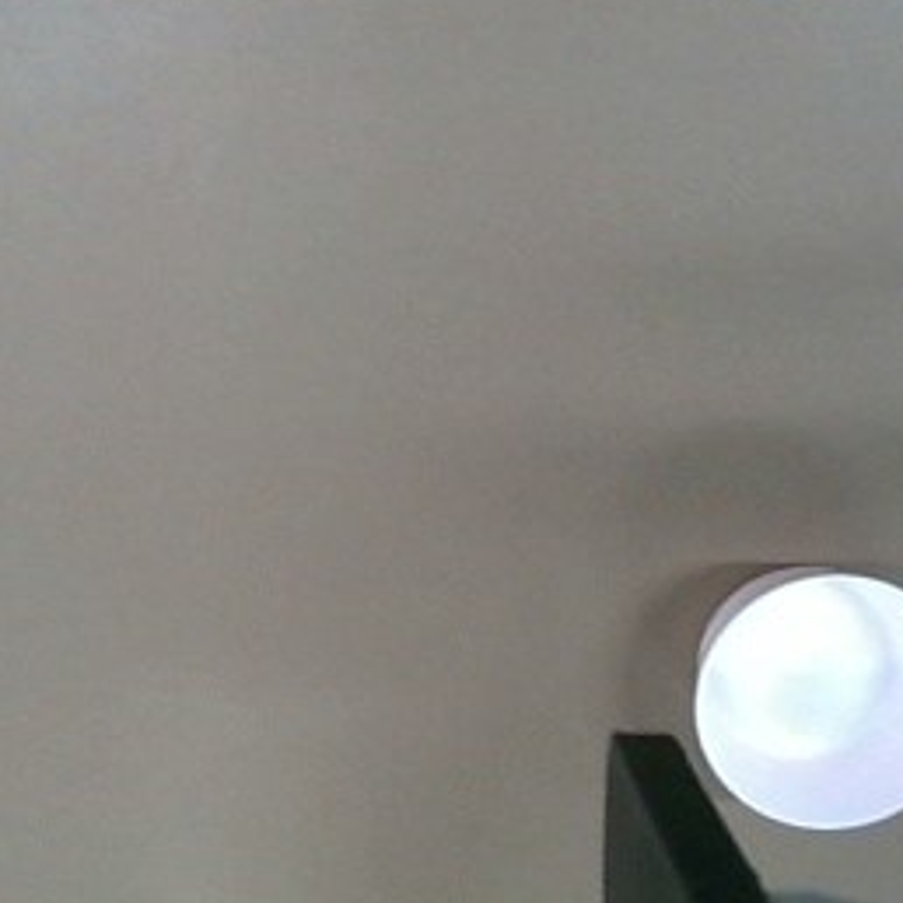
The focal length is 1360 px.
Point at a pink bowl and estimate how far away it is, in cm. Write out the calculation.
Position in the image: (838, 694)
Edges: (834, 572), (834, 831)
Span in pixels = 831 - 572 = 259 px
True span: about 11.6 cm
Depth = focal length * true span / span in pixels = 1360 * 11.6 / 259 = 60.9 cm
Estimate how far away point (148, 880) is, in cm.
66.0
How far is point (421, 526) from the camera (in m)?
0.628
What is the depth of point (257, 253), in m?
0.615
